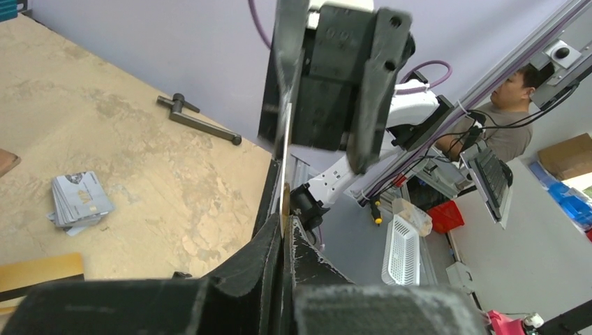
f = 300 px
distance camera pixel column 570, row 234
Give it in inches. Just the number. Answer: 84.6
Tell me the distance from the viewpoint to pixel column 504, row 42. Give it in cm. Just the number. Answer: 68.6
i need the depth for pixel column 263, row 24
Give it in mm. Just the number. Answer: 705
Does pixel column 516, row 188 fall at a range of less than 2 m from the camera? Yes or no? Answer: No
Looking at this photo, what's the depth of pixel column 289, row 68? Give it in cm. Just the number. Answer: 18.3
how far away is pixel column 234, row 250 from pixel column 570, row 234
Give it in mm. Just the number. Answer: 2609
